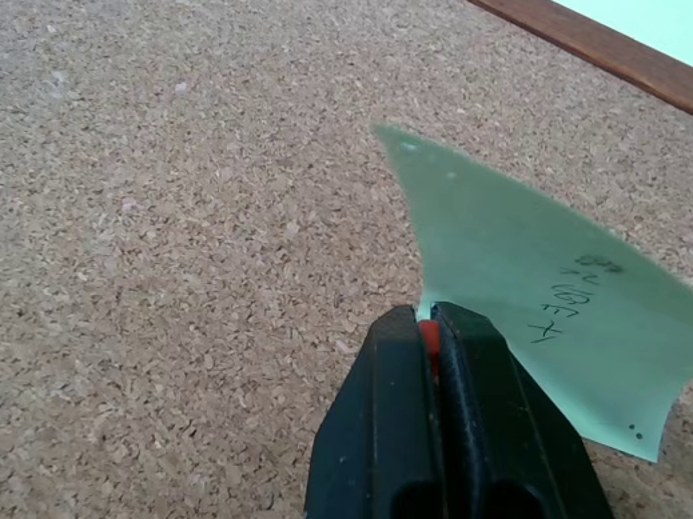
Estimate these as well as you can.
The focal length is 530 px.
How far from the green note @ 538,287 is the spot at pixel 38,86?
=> 147 mm
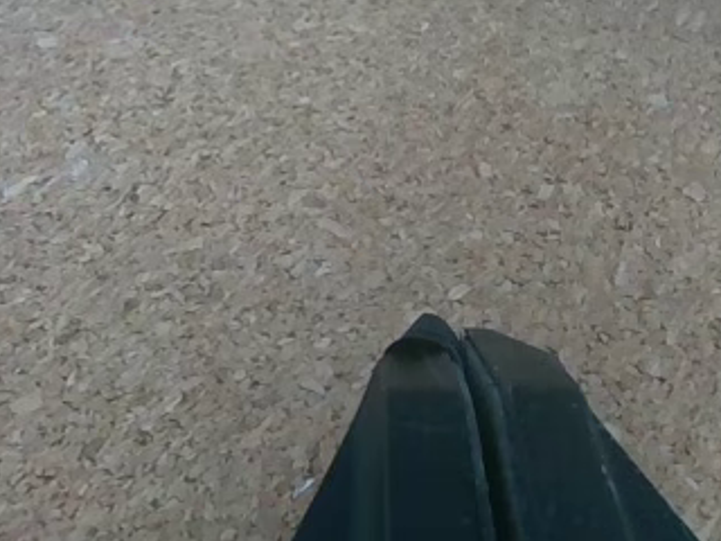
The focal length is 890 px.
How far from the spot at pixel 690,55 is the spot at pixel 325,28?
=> 64 mm
